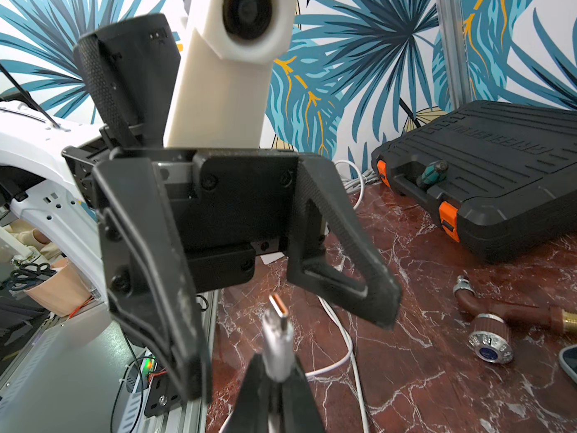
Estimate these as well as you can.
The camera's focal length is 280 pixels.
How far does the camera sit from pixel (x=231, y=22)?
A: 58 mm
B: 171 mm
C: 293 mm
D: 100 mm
D: 100 mm
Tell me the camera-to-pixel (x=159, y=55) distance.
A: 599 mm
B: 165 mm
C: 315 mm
B: 165 mm
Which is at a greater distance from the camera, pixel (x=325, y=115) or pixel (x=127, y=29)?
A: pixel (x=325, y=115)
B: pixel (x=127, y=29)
A: pixel (x=325, y=115)
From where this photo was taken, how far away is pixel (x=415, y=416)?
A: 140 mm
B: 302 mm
B: 302 mm
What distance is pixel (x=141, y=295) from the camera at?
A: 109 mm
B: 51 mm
A: 109 mm
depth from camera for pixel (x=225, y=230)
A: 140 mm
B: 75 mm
A: 140 mm
